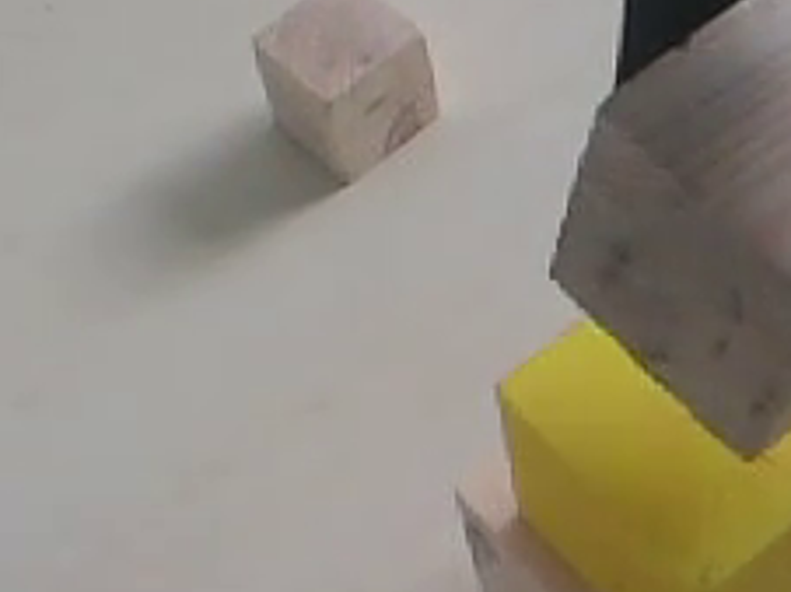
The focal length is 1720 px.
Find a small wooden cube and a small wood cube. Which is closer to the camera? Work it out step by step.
Small wooden cube: at (348, 82), depth ≈ 51.2 cm
Small wood cube: at (768, 187), depth ≈ 24.1 cm
Comparison: 24.1 < 51.2
Closer: small wood cube
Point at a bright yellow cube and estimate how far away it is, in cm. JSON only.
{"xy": [715, 548], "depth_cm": 31.3}
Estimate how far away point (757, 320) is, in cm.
24.9
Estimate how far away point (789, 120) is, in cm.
24.6
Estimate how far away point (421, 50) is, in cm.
52.3
